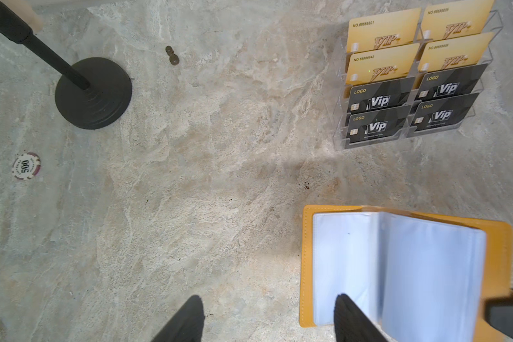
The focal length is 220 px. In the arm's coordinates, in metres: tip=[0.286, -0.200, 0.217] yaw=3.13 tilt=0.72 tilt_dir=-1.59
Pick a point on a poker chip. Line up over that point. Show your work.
Poker chip: at (27, 166)
Spot straight below the gripper: (269, 258)
Offset right in the image: about -0.360 m
Offset up in the image: about 0.124 m
Image right, in the arm's axes = (cos(yaw), sin(yaw)) = (cos(3.13), sin(3.13)) = (-1.000, 0.012)
Image up, in the arm's axes = (-sin(yaw), cos(yaw)) = (-0.012, -1.000)
Move = offset right * image right + offset up * image up = -0.360 * (-1.000, 0.012) + 0.124 * (-0.012, -1.000) = (0.359, -0.128) m
Goal = tip + move = (0.286, -0.200) + (0.359, -0.128) = (0.645, -0.328) m
Length of the move = sqrt(0.359^2 + (-0.128)^2) = 0.381 m
Lined up before moving (within 0.02 m)? 0.381 >= 0.02, so no
